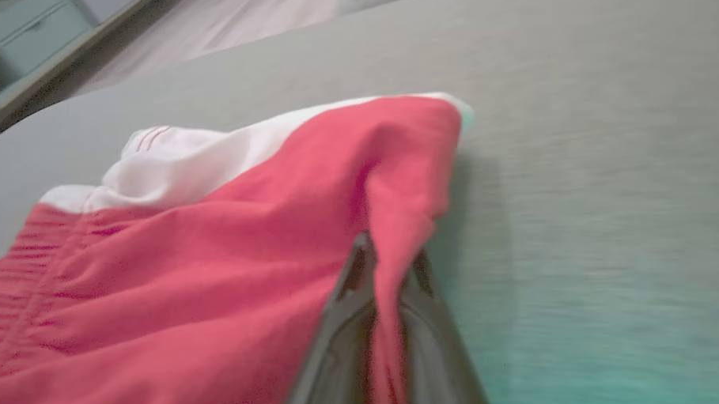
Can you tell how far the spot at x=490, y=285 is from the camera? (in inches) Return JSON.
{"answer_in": 4.1}
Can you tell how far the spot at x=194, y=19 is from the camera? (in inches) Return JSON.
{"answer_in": 83.6}
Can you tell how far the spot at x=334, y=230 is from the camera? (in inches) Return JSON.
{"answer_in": 4.5}
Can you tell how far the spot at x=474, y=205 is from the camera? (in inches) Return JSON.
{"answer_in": 4.8}
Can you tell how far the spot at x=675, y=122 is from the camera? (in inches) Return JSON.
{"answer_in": 4.6}
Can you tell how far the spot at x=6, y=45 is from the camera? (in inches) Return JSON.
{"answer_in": 67.2}
